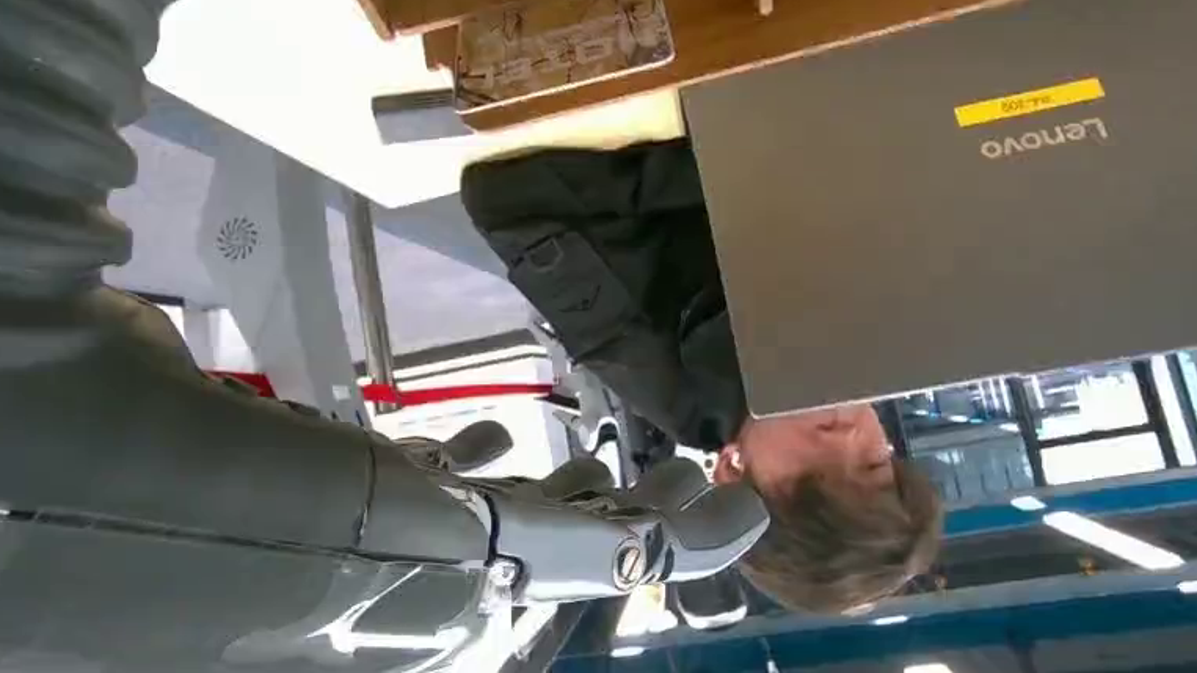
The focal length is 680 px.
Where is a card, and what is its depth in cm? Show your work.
Position in the image: (560, 38)
Endpoints: (455, 65), (666, 16)
Span in pixels = √((666 − 455)² + (65 − 16)²) = 217 px
Real span ≈ 5.5 cm
Distance from the camera = focal length × real span ÷ span in pixels = 680 × 5.5 ÷ 217 = 17.2 cm
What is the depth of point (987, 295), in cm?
34.7
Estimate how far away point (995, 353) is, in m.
0.337
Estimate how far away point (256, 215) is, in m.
1.328
